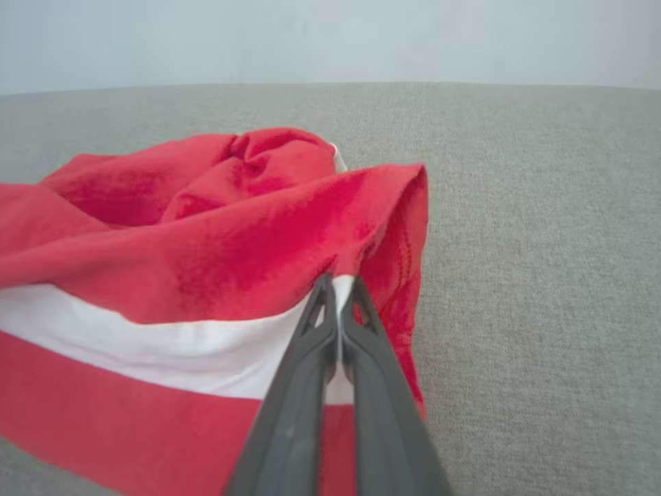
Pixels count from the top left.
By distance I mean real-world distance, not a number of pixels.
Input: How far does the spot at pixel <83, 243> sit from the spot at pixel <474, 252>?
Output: roughly 173mm
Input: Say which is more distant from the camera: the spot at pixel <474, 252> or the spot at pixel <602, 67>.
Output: the spot at pixel <602, 67>
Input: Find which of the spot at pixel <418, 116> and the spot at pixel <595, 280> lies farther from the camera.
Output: the spot at pixel <418, 116>
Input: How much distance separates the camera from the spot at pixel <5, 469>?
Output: roughly 146mm
